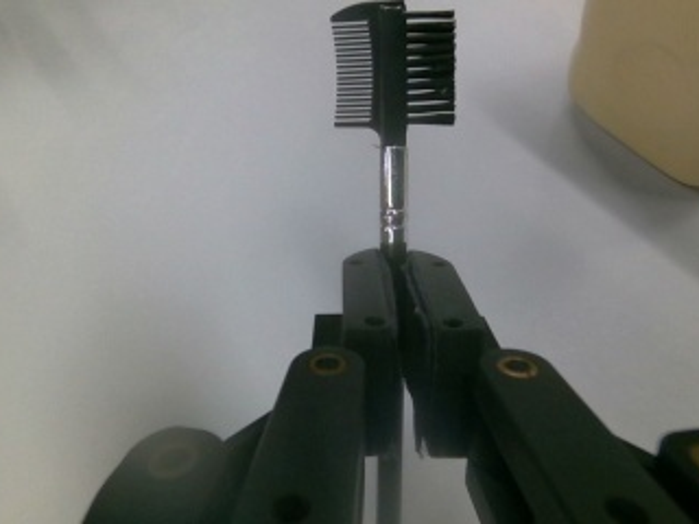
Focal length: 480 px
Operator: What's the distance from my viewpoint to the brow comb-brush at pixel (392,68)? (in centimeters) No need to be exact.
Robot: About 8 centimeters from the camera.
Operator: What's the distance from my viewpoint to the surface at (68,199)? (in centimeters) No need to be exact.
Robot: About 25 centimeters from the camera.
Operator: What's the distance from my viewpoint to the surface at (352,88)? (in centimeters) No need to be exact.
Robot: About 9 centimeters from the camera.
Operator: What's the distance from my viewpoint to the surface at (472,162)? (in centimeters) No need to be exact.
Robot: About 21 centimeters from the camera.
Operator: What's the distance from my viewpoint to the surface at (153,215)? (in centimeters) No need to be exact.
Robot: About 23 centimeters from the camera.
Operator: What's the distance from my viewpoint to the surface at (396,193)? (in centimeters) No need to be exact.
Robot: About 9 centimeters from the camera.
